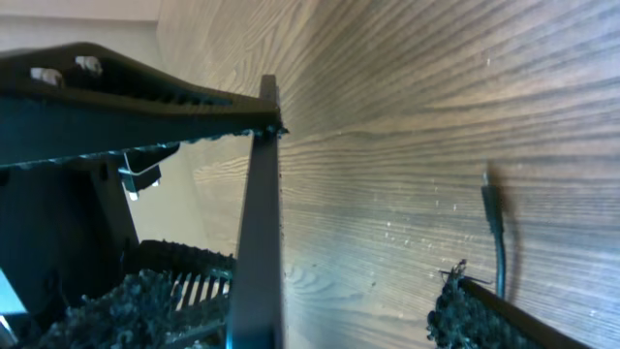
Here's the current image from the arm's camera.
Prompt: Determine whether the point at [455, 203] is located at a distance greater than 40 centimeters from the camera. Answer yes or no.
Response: no

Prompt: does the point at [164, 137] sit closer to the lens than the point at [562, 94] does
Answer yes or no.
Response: yes

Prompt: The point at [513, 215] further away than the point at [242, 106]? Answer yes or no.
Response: yes

